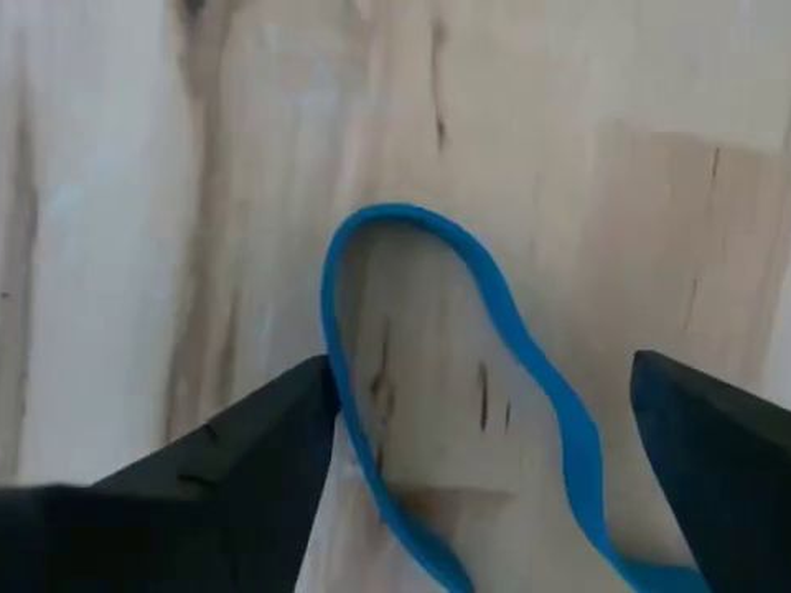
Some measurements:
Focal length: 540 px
Does the blue strip at pixel <437, 565> lie closer than 4 inches to the tips of the claw? Reply YES or NO. Answer: YES
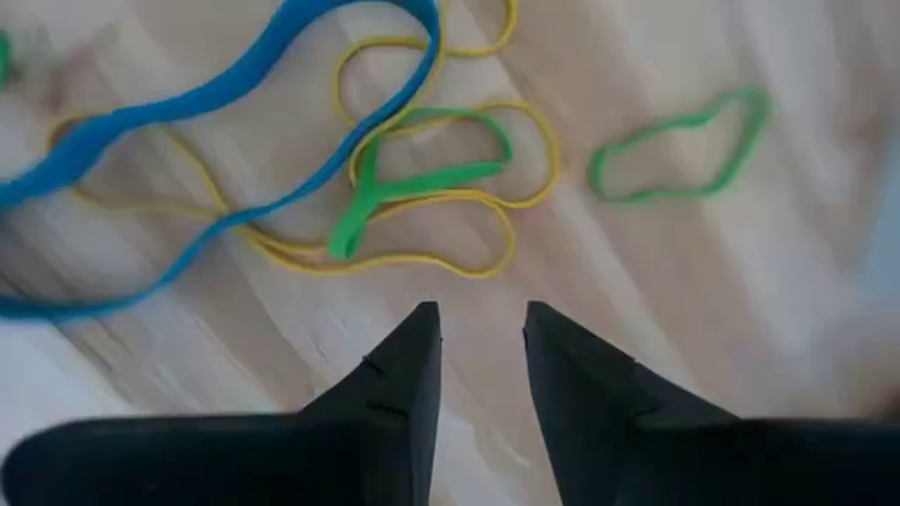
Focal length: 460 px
Does the blue strip lie closer than 10 inches to the tips of the claw? Reply YES or NO. Answer: YES
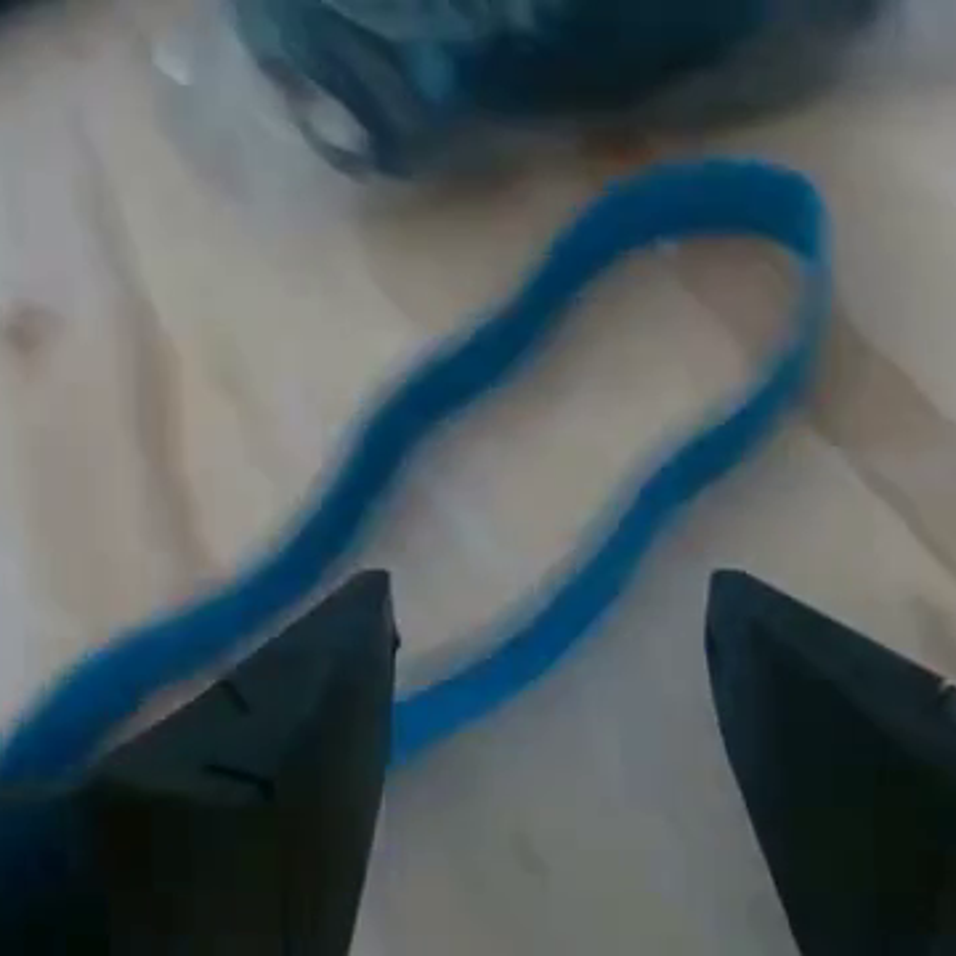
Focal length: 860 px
Does the blue strip lie closer than 2.1 inches to the tips of the claw? Reply YES or NO. Answer: NO
